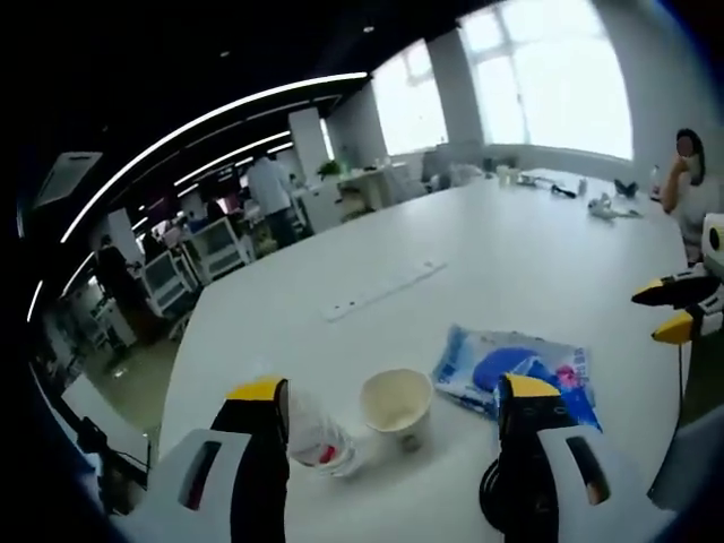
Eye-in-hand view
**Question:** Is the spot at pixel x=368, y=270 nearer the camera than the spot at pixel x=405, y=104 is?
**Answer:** Yes.

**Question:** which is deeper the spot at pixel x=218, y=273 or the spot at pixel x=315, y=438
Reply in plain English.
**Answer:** That would be the spot at pixel x=218, y=273.

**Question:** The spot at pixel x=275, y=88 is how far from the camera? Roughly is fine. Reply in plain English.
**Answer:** It's about 249 cm away.

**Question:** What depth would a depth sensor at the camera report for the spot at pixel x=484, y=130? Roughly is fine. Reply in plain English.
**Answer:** Roughly 216 cm from the viewpoint.

